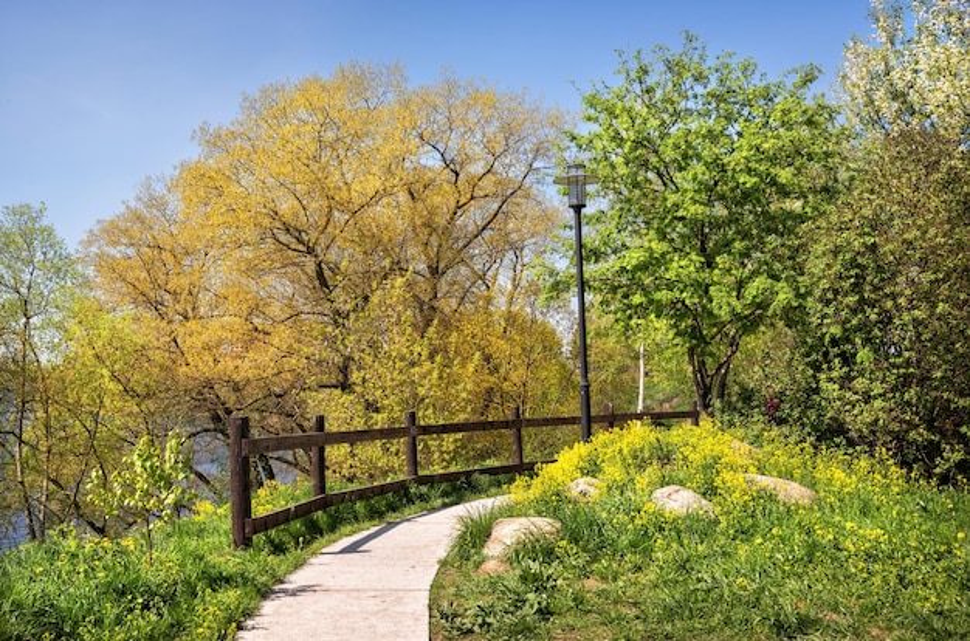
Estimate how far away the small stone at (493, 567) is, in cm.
763.7
